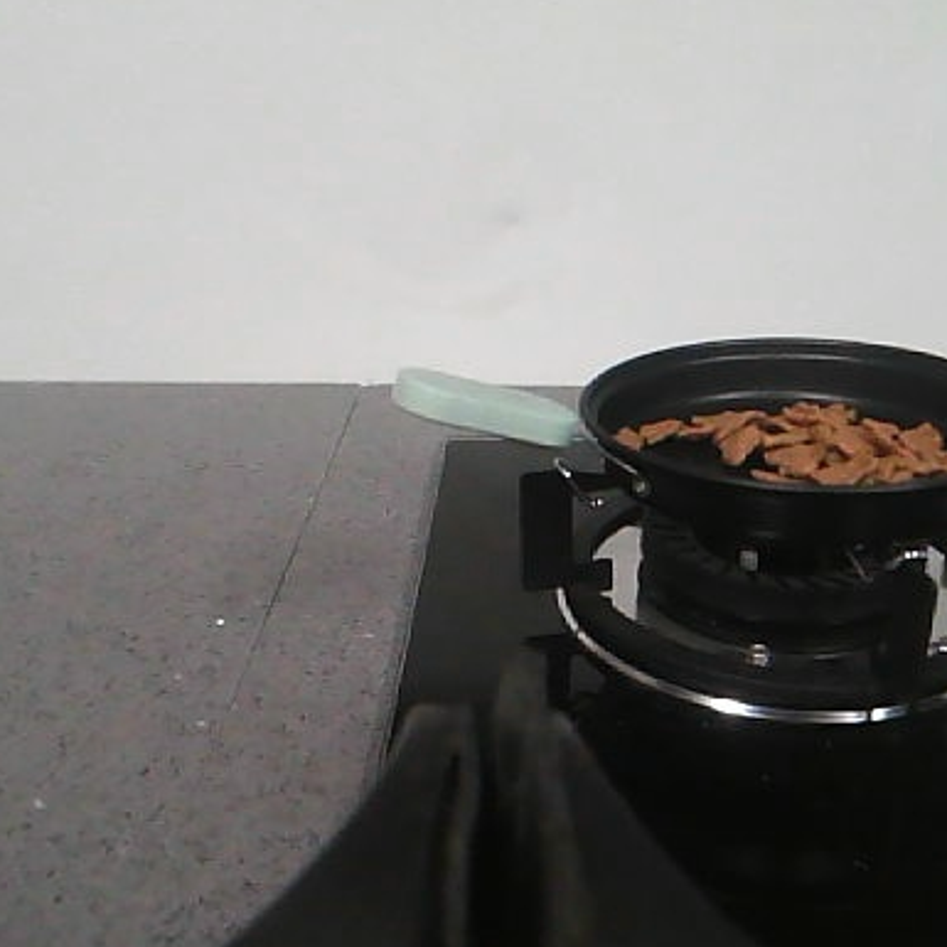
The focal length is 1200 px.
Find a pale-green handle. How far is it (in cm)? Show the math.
Pixel: (441, 397)
Edges: (394, 387), (579, 428)
Span in the image = √((579 - 394)² + (428 - 387)²) = 189 px
Physical span ≈ 6.3 cm
Distance = focal length · physical span / span in the image = 1200 · 6.3 / 189 = 40.0 cm
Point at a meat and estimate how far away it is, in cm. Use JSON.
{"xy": [808, 441], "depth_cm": 45.2}
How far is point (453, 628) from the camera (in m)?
0.475
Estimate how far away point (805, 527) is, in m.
0.383
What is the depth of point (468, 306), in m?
0.719
